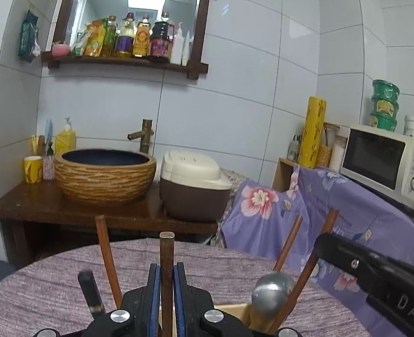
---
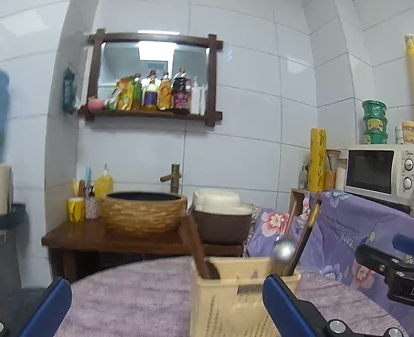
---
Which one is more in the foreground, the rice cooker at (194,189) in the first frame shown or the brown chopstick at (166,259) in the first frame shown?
Looking at the rice cooker at (194,189) in the first frame shown and the brown chopstick at (166,259) in the first frame shown, the camera sits closer to the brown chopstick.
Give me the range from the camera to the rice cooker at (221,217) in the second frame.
The distance from the camera to the rice cooker at (221,217) in the second frame is 83.2 centimeters.
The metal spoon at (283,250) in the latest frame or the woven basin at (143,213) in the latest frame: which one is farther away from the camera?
Of the metal spoon at (283,250) in the latest frame and the woven basin at (143,213) in the latest frame, the one with the larger depth is the woven basin.
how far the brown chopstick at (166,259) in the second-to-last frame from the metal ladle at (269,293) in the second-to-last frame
Straight-line distance, the brown chopstick at (166,259) in the second-to-last frame to the metal ladle at (269,293) in the second-to-last frame: 13.2 centimeters.
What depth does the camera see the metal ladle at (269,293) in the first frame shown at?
The distance between the lens and the metal ladle at (269,293) in the first frame shown is 19.2 centimeters.
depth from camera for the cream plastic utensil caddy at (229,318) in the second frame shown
Seen from the camera, the cream plastic utensil caddy at (229,318) in the second frame shown lies at a depth of 25.8 centimeters.
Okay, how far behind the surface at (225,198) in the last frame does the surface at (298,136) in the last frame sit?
The range offset of the surface at (298,136) in the last frame beyond the surface at (225,198) in the last frame is 61.0 centimeters.
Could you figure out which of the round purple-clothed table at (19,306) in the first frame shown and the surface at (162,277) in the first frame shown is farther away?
Of the two, the round purple-clothed table at (19,306) in the first frame shown and the surface at (162,277) in the first frame shown, the farther is the round purple-clothed table at (19,306) in the first frame shown.
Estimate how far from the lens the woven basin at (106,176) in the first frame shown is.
Along the camera's viewing axis, the woven basin at (106,176) in the first frame shown is 66.7 centimeters out.
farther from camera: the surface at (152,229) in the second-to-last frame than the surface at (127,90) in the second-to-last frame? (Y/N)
N.
